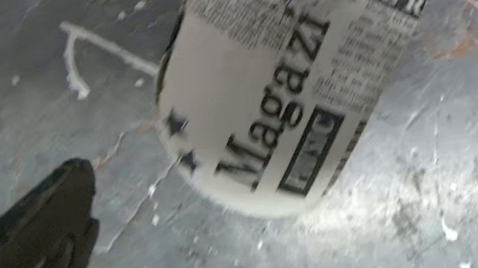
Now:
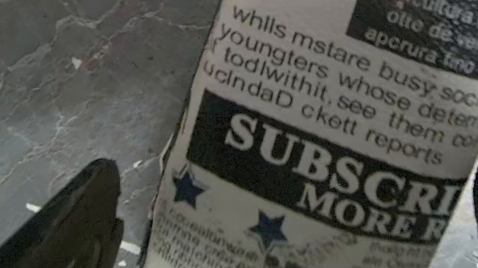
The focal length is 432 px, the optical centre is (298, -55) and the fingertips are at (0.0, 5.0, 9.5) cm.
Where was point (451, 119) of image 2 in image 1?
out of view
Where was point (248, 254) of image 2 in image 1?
[271, 6]
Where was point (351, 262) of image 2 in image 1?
[350, 18]
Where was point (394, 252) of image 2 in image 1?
[383, 15]
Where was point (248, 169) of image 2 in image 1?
out of view
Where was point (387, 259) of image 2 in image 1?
[377, 21]
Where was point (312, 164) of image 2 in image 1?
out of view
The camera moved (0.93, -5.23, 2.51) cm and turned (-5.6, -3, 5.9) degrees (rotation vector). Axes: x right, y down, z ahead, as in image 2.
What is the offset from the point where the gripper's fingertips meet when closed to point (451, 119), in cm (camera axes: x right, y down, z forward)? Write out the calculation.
In image 1: out of view, so can't triangulate
Estimated depth ≈ 7.5 cm
Right of the camera = (x − centre x) × depth ÷ focal length = (451 − 298) × 7.5 ÷ 432 = 2.7 cm
Down from the camera = (y − centre y) × depth ÷ focal length = (119 − (-55)) × 7.5 ÷ 432 = 3.0 cm
Offset = (right, down, depth) − fingertips = (2.7, 3.0, 7.5) − (0.0, 5.0, 9.5) = (2.7, -2.0, -2.0) cm
Would the fingertips close on that exact spot? no
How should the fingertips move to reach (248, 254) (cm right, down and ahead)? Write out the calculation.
In image 1: (271, 6)
Lens distortion: small
Corrected for the turn = (271, 6) rotated by (5.6, 3, -5.9) degrees = (298, -35)
Parallax in y = -35 − 254 = -289 px
Pixels from centre = -35 − (-55) = 20 px
Depth = (focal length × move down − pixels from centre × move ahead) ÷ parallax = (432 × (-5.23) − 20 × 2.51) ÷ (-289) = (-2259.36 − 50.2) ÷ (-289) = -2309.56 ÷ (-289) = 8.0 cm
Right of the camera ≈ -0.9 cm
Down from the camera ≈ 5.4 cm
Offset = (right, down, depth) − fingertips = (-0.9, 5.4, 8.0) − (0.0, 5.0, 9.5) = (-0.9, 0.4, -1.5) cm
Would the fingertips close on that exact spot? yes
